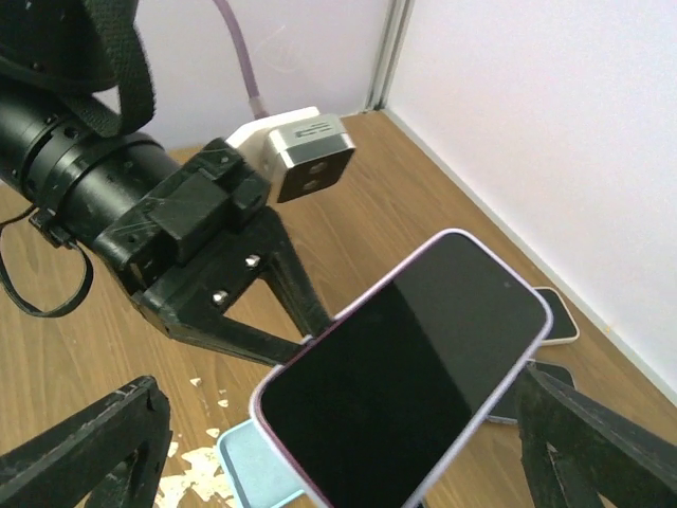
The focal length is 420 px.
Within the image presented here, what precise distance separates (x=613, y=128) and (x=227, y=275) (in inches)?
18.90

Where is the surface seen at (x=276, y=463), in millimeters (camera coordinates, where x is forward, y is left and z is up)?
(360, 56, -182)

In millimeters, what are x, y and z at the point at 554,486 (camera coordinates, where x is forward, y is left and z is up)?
(80, -42, -45)

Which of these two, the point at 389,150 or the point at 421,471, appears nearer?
the point at 421,471

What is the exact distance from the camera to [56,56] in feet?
0.495

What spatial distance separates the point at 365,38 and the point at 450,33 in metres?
0.151

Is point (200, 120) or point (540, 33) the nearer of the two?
point (540, 33)

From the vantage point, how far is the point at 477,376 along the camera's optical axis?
0.191 m

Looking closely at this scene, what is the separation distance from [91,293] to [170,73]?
12.82 inches

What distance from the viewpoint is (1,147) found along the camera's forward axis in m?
0.168

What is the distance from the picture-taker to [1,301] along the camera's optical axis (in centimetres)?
41.5

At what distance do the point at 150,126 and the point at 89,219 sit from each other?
50.8 cm

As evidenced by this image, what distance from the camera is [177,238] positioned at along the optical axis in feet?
0.485

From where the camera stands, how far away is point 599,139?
477mm

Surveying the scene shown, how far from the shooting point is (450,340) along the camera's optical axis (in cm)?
19.8

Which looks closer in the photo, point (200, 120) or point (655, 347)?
point (655, 347)

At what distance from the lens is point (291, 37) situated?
629 mm

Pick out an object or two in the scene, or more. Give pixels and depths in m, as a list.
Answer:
- phone [407, 370]: 0.186 m
